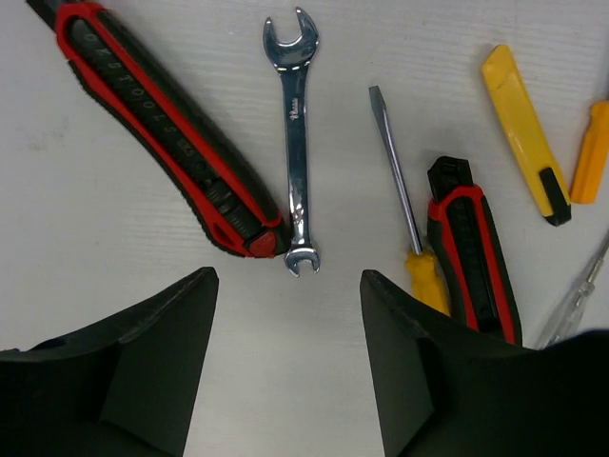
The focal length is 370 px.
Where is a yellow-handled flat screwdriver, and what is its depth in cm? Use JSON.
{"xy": [427, 280], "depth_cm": 20.7}
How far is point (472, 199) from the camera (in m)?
0.182
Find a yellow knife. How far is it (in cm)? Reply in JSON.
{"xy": [525, 133], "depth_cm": 17.3}
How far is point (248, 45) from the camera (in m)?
0.167
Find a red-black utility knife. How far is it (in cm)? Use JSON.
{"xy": [166, 124], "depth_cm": 16.8}
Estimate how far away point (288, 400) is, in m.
0.272
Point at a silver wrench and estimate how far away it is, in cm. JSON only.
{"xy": [296, 143], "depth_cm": 18.4}
